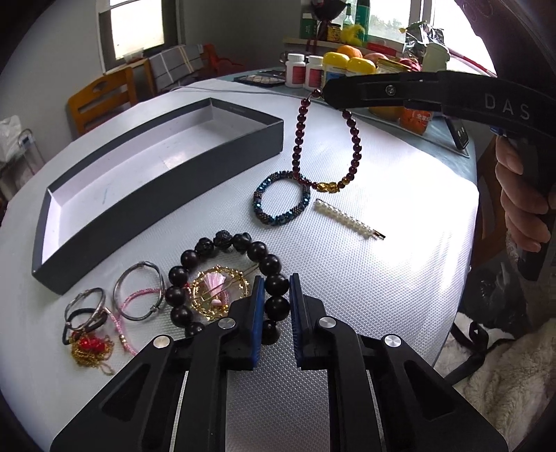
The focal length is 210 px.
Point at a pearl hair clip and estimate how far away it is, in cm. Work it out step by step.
Pixel: (348, 219)
Opposite edges: (314, 202), (380, 239)
Size in pixels = sqrt((380 - 314)^2 + (239 - 202)^2) = 76 px
Real size ≈ 6.5 cm
Distance from the camera = focal length * real size / size in pixels = 210 * 6.5 / 76 = 18.0 cm
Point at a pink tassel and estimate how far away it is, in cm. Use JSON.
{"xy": [219, 289], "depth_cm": 12.8}
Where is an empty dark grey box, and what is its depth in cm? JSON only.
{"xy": [146, 184], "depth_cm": 14.1}
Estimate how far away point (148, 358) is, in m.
0.051
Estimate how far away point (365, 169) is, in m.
0.225
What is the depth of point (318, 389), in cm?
9.5
